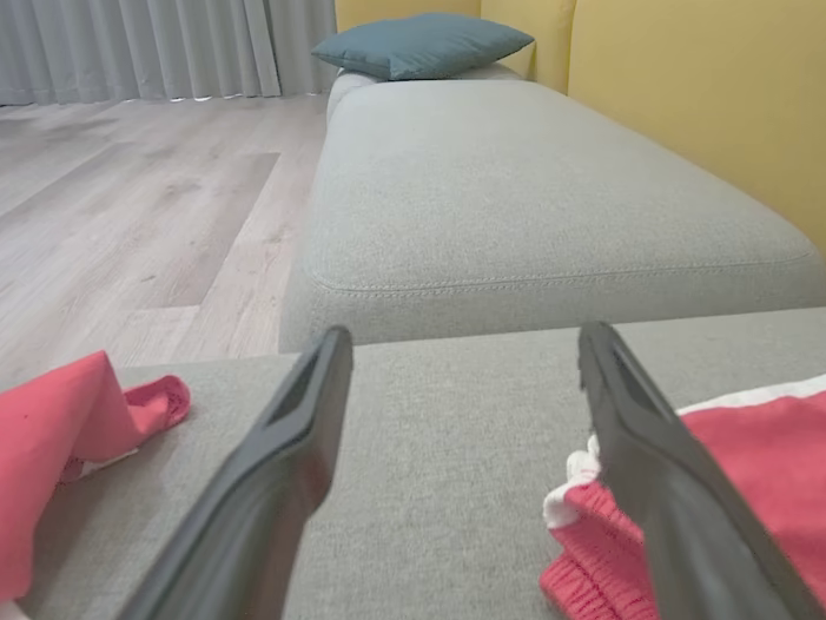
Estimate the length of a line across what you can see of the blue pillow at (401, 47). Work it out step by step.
Actual size ≈ 65.1 cm
Opposite edges: (312, 52), (532, 41)
Size in pixels = √((532 - 312)² + (52 - 41)²) = 220 px
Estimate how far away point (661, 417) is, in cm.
8.1
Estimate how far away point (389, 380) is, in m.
0.33
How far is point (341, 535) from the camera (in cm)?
22.5
